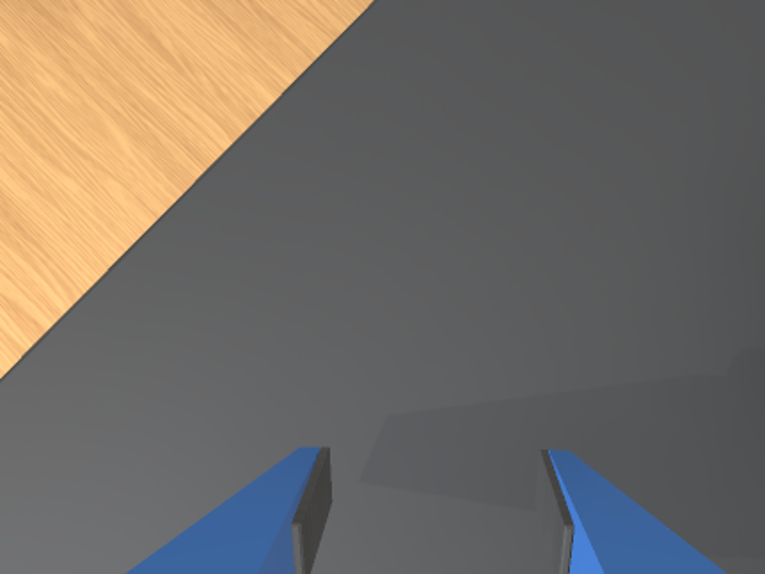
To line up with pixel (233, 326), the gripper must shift left.
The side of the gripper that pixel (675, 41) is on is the right.
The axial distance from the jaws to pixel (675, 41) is 40 millimeters.
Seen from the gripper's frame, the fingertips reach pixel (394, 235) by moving 9 millimeters left, 45 millimeters up and 27 millimeters forward.
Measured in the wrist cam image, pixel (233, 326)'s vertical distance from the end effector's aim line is 25 millimeters up.
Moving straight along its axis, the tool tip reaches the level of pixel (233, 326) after 21 millimeters.
